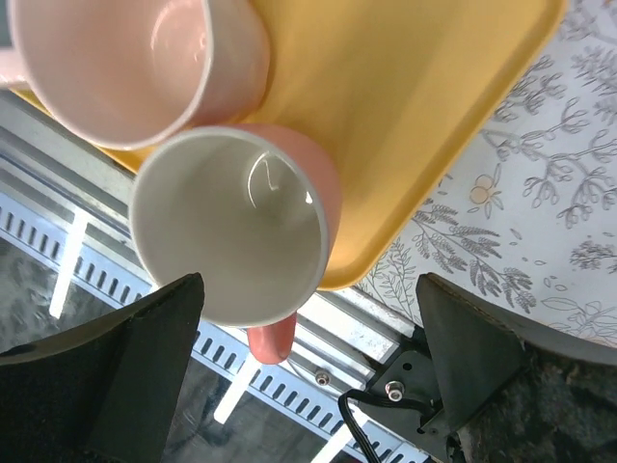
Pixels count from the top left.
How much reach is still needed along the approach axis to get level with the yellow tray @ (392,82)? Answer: Roughly 11.9 cm.
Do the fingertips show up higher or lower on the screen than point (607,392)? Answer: Higher.
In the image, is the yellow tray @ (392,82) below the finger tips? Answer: No.
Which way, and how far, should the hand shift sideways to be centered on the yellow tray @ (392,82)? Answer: Right 4.5 cm.
